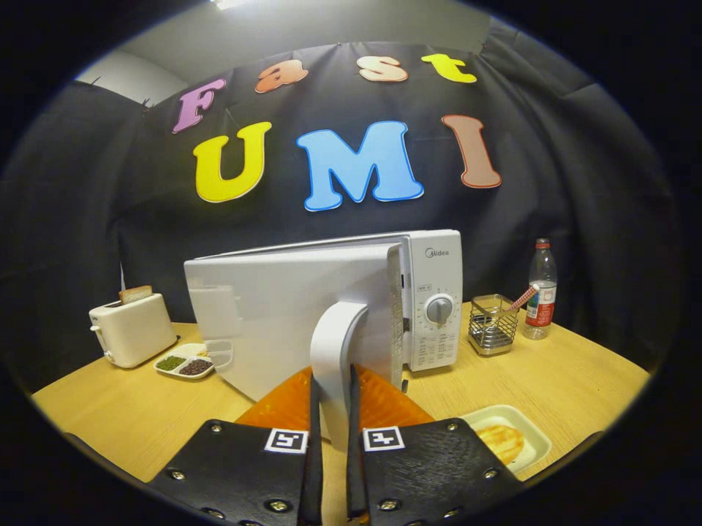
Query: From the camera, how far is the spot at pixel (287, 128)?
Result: 25.0 in
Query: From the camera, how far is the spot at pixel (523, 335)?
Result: 14.9 in
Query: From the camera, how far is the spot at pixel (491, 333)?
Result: 13.9 in
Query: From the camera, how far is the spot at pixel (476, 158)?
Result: 23.5 in
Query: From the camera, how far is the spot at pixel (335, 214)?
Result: 25.4 in
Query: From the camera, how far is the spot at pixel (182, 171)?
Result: 25.5 in
